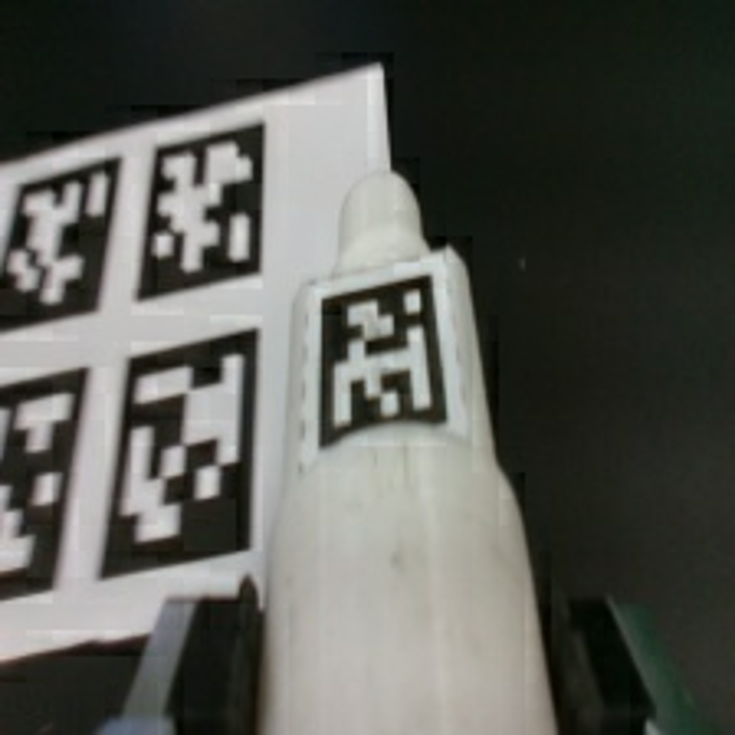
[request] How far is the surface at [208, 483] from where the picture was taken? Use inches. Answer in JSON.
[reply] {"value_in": 6.4}
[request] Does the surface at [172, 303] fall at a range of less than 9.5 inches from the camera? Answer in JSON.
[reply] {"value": true}
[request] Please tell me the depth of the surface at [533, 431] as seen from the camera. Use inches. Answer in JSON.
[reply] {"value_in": 6.1}
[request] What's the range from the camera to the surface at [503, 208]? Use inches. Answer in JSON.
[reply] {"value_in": 7.3}
